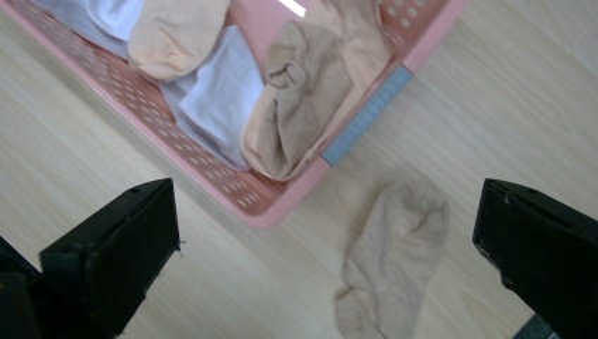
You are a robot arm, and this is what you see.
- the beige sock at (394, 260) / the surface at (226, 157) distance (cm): 17.7
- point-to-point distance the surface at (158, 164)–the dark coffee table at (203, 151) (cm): not in this picture
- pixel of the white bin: white bin not found
